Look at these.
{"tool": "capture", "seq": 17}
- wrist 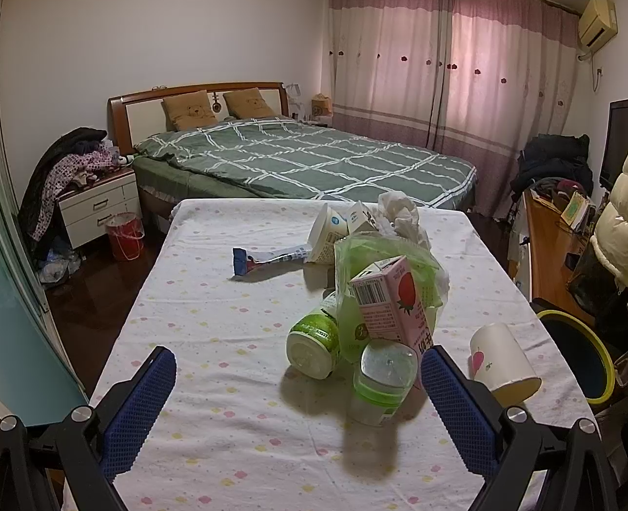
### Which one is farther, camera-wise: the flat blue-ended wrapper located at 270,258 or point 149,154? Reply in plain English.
point 149,154

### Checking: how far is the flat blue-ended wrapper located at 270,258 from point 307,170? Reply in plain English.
I'd say 1.182 m.

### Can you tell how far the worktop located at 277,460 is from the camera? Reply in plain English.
It's about 0.209 m away.

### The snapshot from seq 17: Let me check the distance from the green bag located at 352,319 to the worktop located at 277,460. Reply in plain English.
My estimate is 0.142 m.

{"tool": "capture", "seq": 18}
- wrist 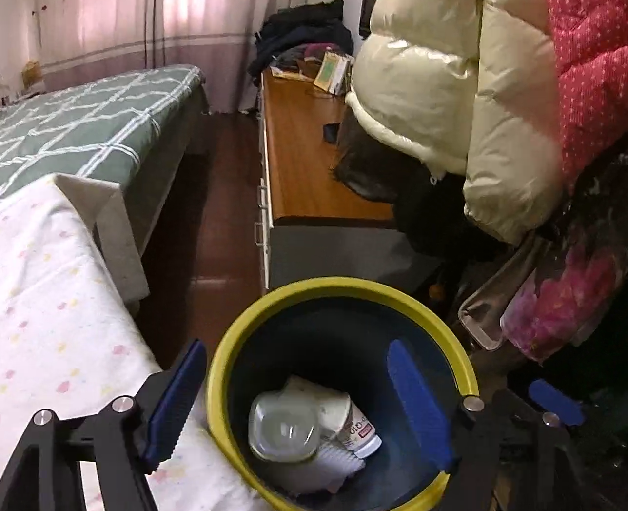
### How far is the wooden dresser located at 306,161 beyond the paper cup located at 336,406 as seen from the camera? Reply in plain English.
Around 0.414 m, I think.

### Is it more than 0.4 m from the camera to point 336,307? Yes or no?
no

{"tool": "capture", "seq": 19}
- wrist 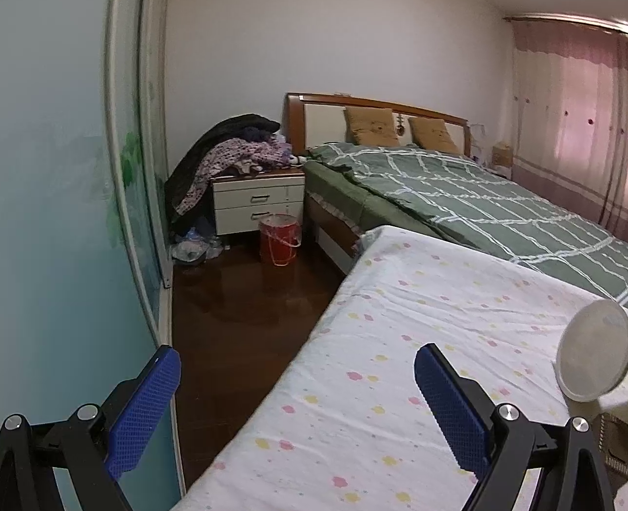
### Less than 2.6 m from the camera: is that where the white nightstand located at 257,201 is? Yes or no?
yes

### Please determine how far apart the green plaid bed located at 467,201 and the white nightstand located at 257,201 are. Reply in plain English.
Close to 1.242 m.

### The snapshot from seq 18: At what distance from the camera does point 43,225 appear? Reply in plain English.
I'd say 0.205 m.

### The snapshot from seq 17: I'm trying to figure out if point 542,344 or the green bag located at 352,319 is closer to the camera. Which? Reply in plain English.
The green bag located at 352,319.

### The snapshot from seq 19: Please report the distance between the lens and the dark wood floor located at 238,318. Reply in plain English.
1.398 m or so.

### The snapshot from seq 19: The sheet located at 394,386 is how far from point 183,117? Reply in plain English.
Around 2.155 m.

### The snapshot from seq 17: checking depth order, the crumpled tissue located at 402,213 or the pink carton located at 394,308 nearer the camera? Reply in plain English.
The pink carton sits closer.

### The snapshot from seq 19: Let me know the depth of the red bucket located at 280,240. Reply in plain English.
About 1.752 m.

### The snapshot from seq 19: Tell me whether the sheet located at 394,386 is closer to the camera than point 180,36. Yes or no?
yes

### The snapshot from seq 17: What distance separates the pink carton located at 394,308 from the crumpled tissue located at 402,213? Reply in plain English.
Best guess: 0.201 m.

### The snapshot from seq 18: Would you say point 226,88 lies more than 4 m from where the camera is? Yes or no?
no

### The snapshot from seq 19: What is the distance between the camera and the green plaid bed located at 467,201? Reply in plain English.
Somewhere near 1.416 m.

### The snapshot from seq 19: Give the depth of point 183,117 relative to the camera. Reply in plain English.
It's 1.808 m away.

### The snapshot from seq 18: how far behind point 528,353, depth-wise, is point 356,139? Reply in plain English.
0.346 m, approximately.

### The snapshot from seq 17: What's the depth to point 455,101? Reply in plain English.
Roughly 2.565 m from the viewpoint.

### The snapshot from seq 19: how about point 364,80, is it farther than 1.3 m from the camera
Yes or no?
yes

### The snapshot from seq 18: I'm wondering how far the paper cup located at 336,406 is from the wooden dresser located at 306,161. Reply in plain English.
Straight line: 0.598 m.

